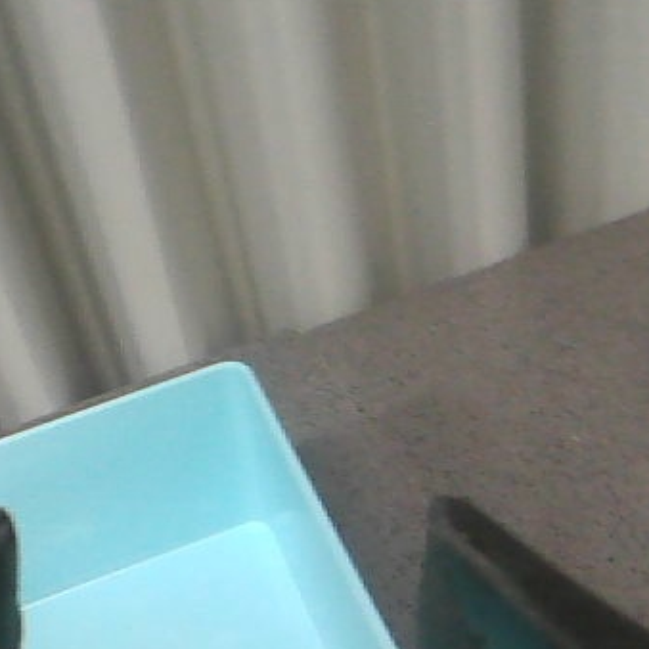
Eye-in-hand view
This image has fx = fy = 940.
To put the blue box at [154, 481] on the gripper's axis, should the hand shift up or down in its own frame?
down
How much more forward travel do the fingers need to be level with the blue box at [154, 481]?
33.2 centimeters
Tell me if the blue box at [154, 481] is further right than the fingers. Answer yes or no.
no
